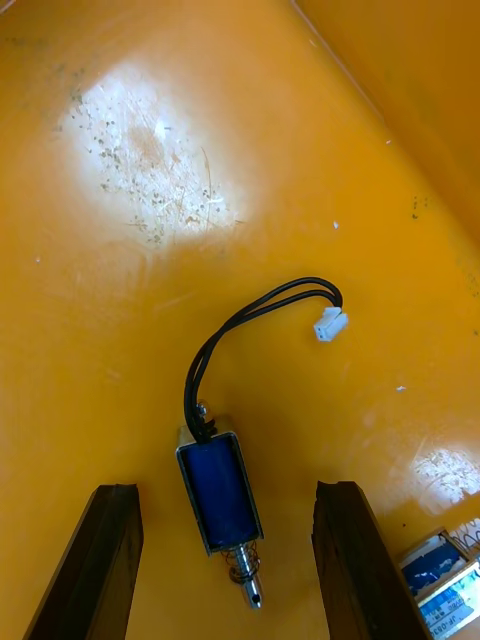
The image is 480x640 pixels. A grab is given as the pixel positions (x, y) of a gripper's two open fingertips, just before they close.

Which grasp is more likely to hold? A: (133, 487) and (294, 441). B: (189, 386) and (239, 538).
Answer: A

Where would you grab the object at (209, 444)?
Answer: [[155, 512], [290, 470]]

